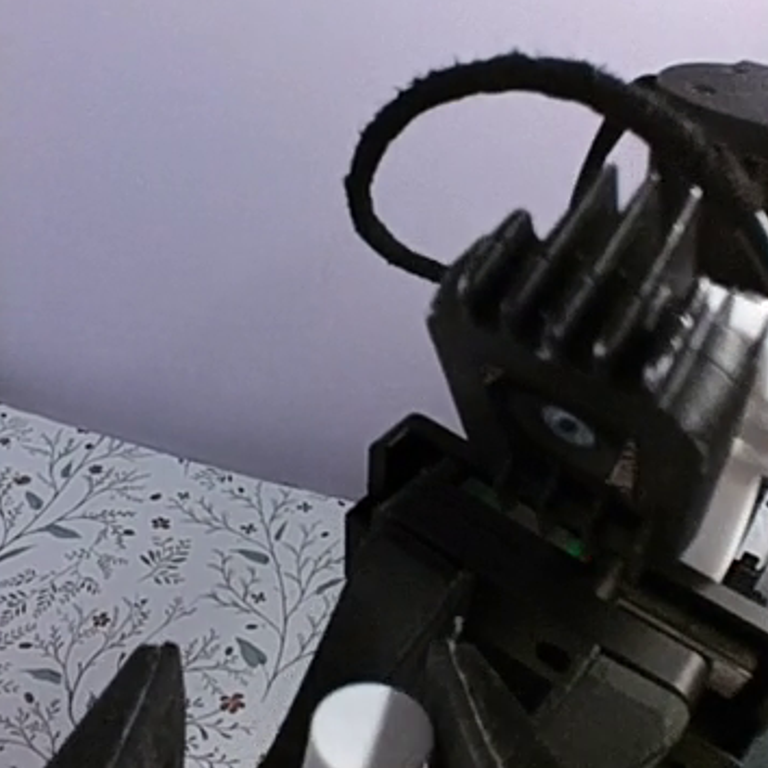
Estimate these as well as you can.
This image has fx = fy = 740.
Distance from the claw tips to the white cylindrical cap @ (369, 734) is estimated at 15 mm.
